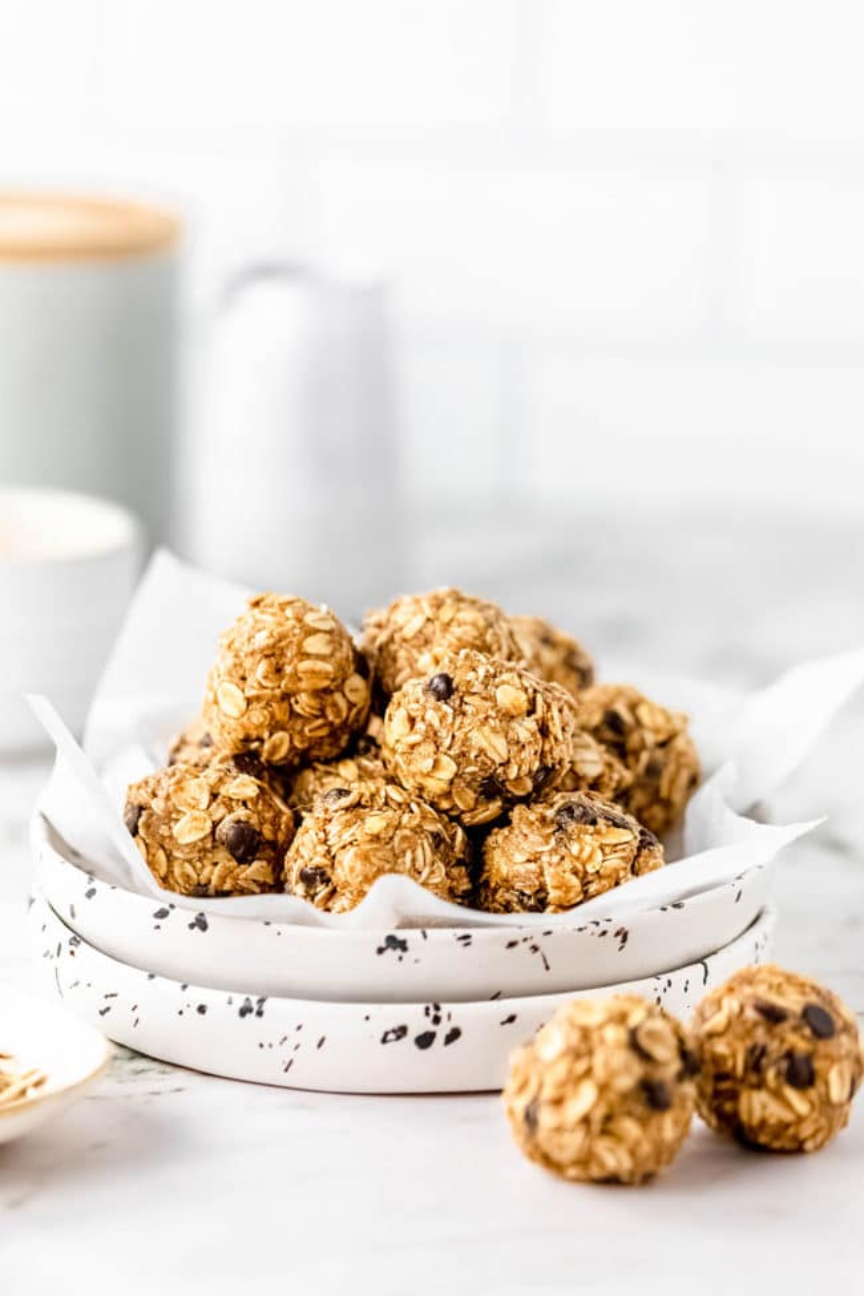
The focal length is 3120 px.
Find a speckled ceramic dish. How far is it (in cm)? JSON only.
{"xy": [332, 1025], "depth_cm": 68.3}
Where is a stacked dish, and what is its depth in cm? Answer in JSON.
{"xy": [364, 981], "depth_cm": 68.4}
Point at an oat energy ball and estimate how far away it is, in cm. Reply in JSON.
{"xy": [602, 1091], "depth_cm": 63.3}
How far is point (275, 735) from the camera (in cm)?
73.0
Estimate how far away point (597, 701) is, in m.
0.785
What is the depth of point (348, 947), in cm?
67.9
